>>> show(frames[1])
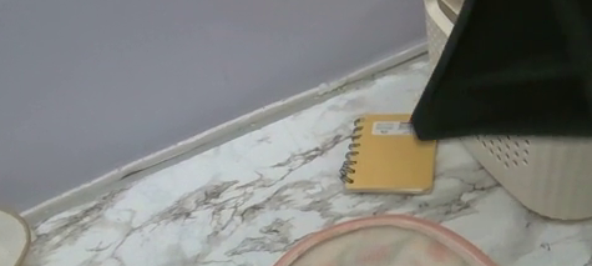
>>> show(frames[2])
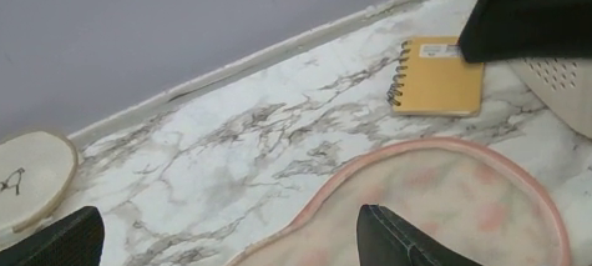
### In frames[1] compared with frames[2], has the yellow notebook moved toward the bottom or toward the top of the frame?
toward the bottom

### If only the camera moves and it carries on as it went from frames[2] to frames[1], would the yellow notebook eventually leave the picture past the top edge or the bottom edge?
the bottom edge

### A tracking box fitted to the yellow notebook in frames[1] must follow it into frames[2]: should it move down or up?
up

